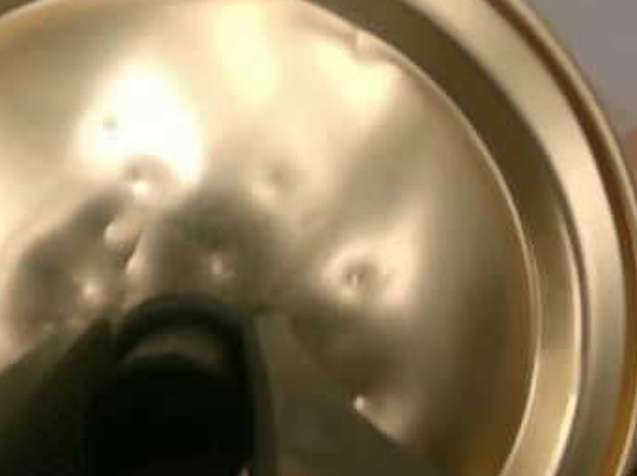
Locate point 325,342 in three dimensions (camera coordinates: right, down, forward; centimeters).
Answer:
(0.1, 2.0, 14.1)

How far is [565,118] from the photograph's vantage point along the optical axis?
133 mm

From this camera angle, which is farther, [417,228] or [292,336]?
[417,228]

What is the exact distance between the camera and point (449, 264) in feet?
0.47

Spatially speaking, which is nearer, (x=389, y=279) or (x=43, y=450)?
(x=43, y=450)

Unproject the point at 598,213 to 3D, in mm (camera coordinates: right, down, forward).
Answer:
(51, -5, 137)

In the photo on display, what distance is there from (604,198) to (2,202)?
112 millimetres

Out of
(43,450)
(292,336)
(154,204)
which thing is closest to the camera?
(43,450)

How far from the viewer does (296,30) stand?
0.443 ft

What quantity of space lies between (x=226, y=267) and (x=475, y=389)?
54mm

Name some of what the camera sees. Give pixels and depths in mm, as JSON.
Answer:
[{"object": "lid", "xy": [150, 187], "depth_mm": 136}]

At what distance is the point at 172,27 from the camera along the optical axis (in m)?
0.13

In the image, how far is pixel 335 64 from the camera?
0.14 metres

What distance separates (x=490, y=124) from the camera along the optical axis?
0.14 meters

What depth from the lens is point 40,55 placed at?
131 mm

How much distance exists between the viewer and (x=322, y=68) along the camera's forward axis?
0.14m

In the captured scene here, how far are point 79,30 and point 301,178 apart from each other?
0.05 meters

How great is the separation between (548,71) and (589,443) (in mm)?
71
